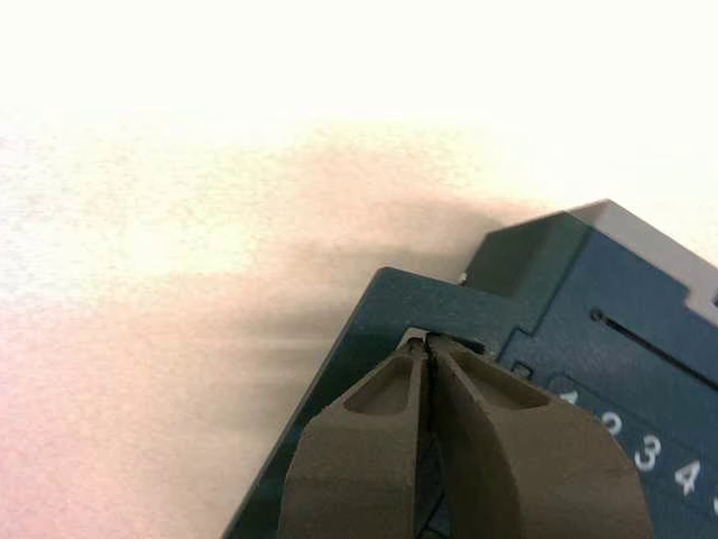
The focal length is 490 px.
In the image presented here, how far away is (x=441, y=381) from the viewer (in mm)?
116

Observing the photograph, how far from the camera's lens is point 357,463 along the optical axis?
0.236 feet

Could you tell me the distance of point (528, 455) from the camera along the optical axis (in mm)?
72

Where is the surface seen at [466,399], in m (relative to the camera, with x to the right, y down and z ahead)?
(0.021, 0.026, 0.095)

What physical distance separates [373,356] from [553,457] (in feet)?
0.25

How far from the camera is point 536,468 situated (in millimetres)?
69

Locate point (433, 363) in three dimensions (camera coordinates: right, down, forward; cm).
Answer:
(1.9, 2.4, 12.4)

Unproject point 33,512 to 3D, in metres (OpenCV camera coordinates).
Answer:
(-0.143, 0.108, 0.223)

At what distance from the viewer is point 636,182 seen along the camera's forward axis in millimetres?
242

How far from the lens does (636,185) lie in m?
0.24

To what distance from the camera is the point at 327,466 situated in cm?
7.1

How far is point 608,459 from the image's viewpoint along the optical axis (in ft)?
0.23

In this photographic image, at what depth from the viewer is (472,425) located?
90 millimetres

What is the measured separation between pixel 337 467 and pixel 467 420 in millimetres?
33
